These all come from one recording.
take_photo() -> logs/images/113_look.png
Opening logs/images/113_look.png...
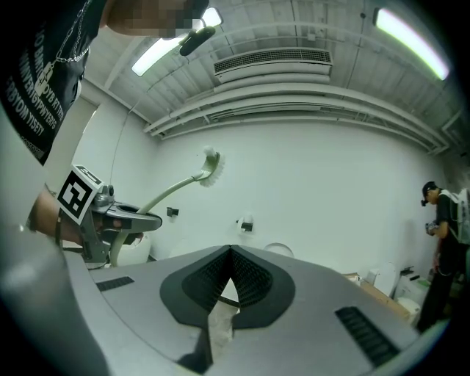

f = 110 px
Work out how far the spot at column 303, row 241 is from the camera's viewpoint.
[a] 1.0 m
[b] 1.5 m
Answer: [a]
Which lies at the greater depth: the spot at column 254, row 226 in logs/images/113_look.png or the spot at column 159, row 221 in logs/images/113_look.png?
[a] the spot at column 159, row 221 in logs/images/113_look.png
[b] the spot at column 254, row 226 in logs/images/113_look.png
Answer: [b]
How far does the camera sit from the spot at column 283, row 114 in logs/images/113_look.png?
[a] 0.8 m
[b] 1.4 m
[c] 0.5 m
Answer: [b]
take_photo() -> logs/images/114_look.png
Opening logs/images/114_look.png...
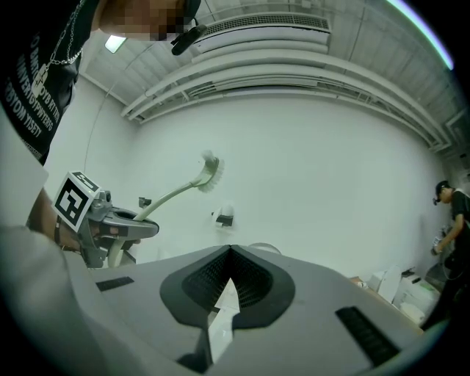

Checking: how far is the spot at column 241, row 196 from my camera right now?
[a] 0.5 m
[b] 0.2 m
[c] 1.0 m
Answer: [c]
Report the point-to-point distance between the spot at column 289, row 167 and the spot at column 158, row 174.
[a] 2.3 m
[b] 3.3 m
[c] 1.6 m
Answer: [c]
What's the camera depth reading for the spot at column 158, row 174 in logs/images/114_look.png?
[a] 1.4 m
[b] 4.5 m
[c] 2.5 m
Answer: [a]
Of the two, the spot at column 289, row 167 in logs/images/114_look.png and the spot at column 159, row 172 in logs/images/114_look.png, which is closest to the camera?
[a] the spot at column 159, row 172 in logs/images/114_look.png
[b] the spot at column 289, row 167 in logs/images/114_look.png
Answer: [b]
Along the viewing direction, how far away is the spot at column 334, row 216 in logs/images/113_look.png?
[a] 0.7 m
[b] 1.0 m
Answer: [b]
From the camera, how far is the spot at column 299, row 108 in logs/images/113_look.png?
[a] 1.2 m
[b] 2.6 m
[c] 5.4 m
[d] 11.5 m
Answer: [a]
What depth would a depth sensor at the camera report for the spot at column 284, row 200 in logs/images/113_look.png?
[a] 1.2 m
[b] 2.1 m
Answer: [a]
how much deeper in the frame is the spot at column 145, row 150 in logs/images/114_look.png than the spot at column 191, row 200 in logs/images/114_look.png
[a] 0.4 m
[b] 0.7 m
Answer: [a]
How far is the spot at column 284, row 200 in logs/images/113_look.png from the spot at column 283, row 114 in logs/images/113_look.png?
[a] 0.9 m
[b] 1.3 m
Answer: [b]
